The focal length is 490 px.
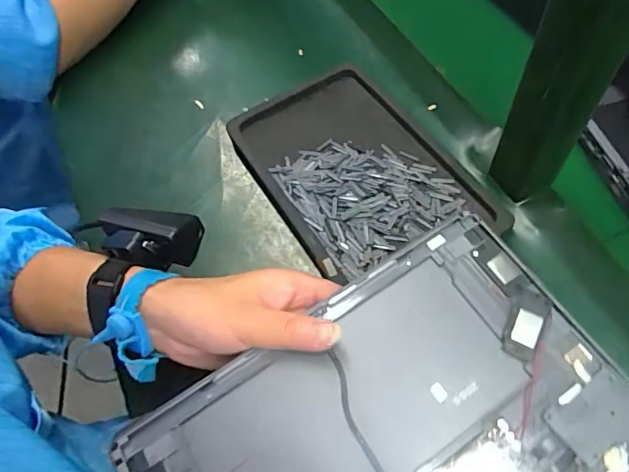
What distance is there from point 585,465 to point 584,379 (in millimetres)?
44

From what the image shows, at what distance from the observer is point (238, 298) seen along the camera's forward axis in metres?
0.30

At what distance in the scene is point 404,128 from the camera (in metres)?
0.47

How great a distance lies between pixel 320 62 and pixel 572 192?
301mm

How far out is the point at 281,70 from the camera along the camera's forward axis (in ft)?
1.84

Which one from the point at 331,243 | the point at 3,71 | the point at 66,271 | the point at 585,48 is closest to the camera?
the point at 585,48

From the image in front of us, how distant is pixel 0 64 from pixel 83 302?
1.033 ft

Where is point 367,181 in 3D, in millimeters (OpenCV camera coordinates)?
(49, -50, 436)

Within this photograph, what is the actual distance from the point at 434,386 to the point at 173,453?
14.7 cm

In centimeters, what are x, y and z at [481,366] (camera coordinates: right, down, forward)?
(9.6, 7.4, 27.9)

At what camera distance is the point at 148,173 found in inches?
19.88

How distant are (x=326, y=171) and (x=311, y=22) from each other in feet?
0.80

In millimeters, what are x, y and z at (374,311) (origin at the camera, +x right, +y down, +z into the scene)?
(38, 46, 302)

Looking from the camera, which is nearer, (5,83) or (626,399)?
(626,399)

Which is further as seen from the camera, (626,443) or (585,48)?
(585,48)

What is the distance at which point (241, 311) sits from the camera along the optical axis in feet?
0.96

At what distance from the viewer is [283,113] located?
0.49 meters

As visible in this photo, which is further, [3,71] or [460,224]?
[3,71]

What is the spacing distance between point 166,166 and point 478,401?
0.37 meters

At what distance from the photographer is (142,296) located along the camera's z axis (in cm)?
31.0

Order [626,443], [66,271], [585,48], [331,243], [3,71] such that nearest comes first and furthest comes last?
[626,443]
[585,48]
[66,271]
[331,243]
[3,71]

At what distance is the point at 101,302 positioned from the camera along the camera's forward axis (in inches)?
13.05

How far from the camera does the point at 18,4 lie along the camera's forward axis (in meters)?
0.49
